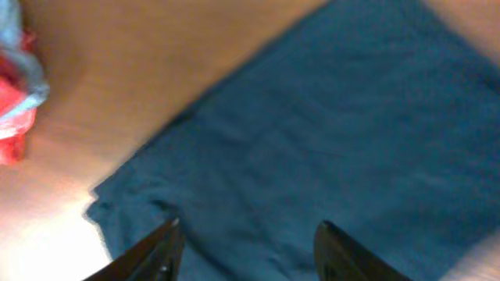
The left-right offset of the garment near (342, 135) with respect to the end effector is 4.1 inches right.
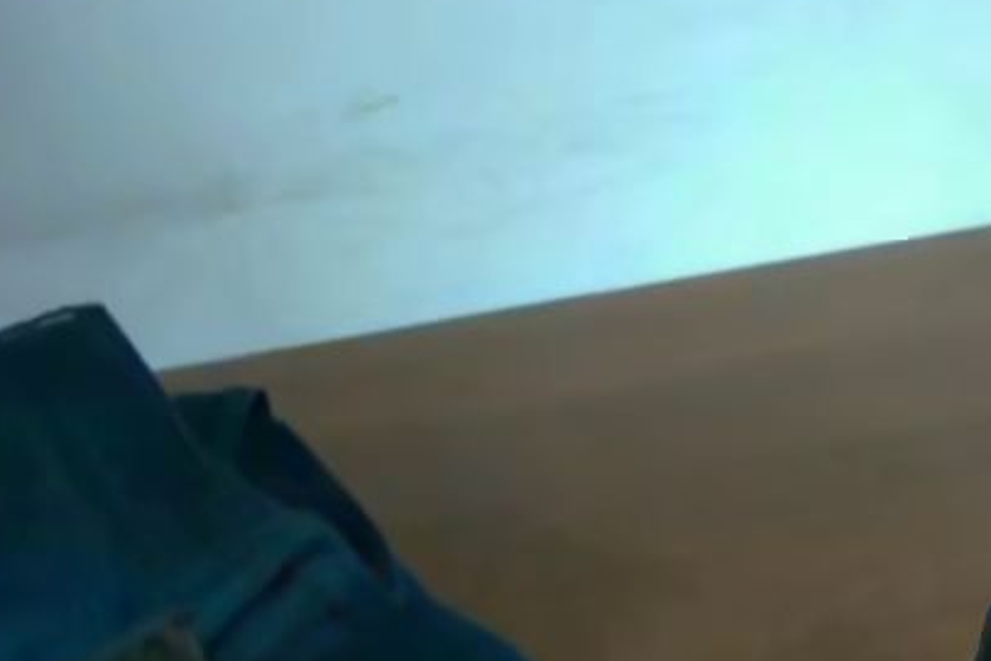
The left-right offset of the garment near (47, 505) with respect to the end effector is 6.5 inches left.
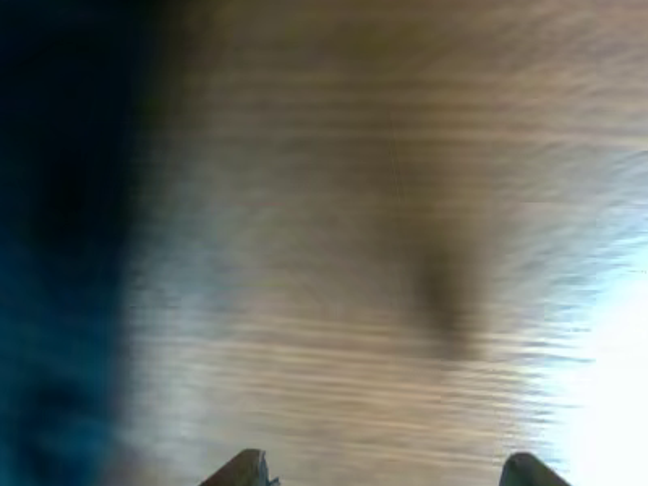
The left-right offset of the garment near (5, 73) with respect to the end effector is 2.8 inches left.
